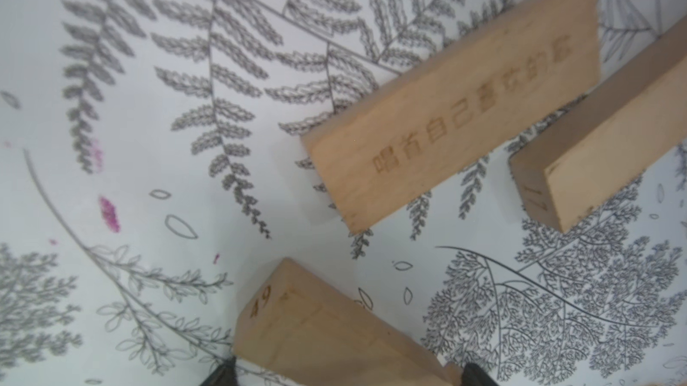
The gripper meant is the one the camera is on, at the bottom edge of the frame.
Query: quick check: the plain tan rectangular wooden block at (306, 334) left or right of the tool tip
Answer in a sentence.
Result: With the gripper as reference, the plain tan rectangular wooden block at (306, 334) sits to the left.
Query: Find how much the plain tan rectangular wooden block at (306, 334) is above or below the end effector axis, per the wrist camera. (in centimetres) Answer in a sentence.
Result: Aligning the fingers with the plain tan rectangular wooden block at (306, 334), as seen in the wrist camera, takes a vertical move of 2.3 centimetres up.
